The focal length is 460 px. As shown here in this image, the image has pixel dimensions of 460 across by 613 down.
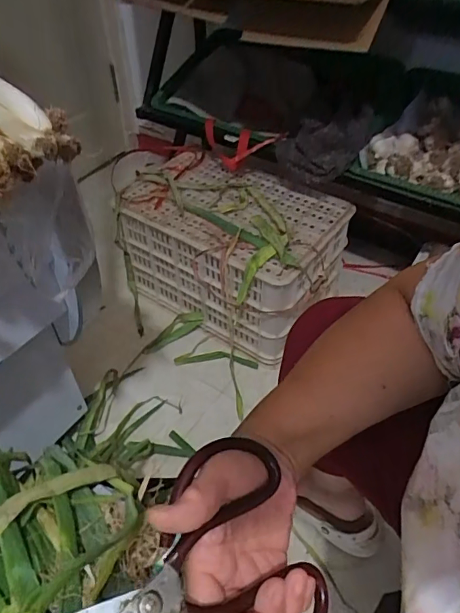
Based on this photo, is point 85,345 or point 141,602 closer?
point 141,602

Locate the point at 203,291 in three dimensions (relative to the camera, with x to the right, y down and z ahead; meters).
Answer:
(-0.055, -0.032, 0.972)

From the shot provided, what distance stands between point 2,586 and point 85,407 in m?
0.508

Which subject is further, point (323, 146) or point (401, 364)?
point (323, 146)

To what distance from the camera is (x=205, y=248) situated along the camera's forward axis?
843 mm

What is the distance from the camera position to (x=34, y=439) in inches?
33.86

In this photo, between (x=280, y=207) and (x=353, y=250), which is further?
(x=353, y=250)

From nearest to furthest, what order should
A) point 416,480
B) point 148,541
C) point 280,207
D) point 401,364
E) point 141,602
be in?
point 141,602
point 416,480
point 401,364
point 148,541
point 280,207

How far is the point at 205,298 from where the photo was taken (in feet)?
3.228

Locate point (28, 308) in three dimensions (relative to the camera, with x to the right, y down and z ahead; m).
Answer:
(-0.258, 0.003, 0.586)

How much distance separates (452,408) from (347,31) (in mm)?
498

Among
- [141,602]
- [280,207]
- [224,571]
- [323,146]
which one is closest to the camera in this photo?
[141,602]

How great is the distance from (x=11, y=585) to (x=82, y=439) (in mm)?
499

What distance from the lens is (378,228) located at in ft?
3.296

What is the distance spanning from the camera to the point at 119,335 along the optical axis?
106.4 centimetres

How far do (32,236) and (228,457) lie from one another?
12.35 inches

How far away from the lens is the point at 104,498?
19.64 inches

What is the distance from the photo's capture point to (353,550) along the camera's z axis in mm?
761

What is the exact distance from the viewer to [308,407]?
36.0 centimetres

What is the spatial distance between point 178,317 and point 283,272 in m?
0.316

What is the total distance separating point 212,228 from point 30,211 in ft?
1.472

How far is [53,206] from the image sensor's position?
47.7 centimetres

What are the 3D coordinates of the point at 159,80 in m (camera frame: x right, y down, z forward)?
(-0.119, -0.384, 0.780)
